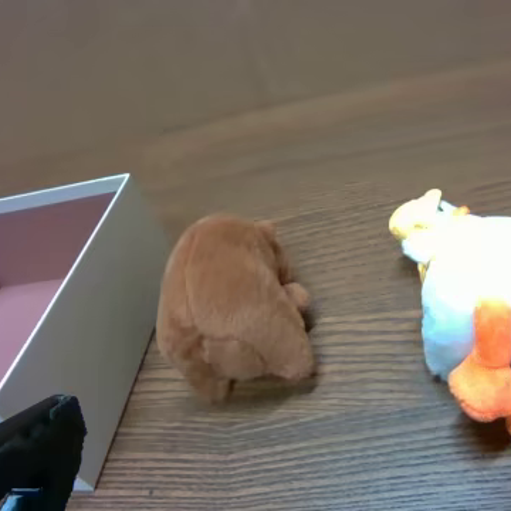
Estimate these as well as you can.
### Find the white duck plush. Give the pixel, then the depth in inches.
487,297, 8.4 inches

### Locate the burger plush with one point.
I don't see any burger plush in this image.

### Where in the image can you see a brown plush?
234,307

